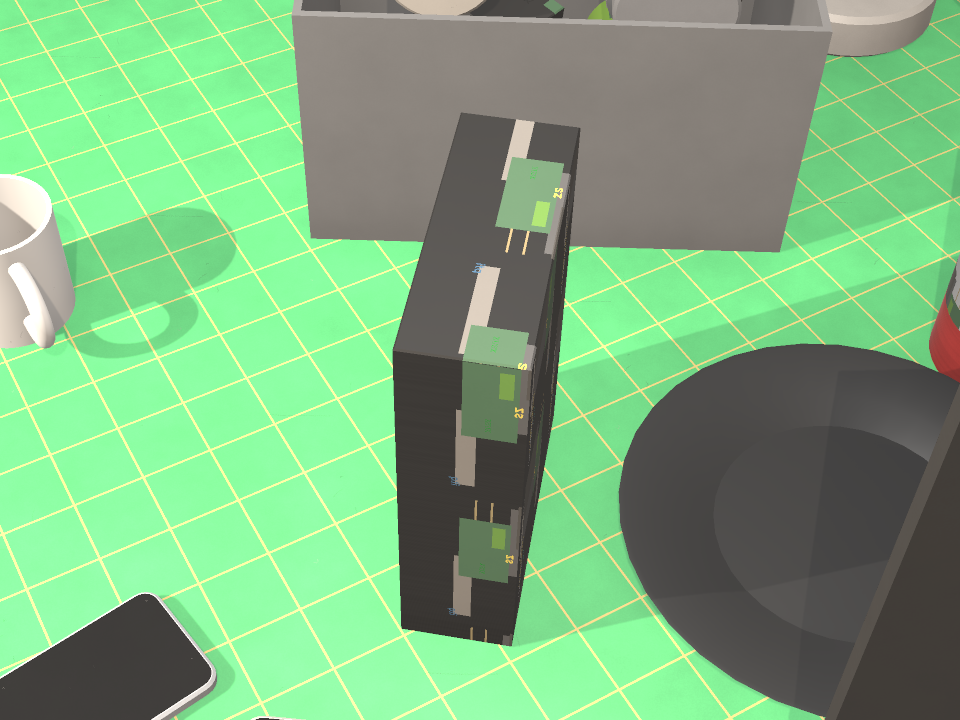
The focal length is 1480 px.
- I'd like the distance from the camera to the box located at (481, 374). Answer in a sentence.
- The camera is 601 millimetres from the box located at (481, 374).
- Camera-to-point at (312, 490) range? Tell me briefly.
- About 815 millimetres.
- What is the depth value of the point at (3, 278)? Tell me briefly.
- About 839 millimetres.
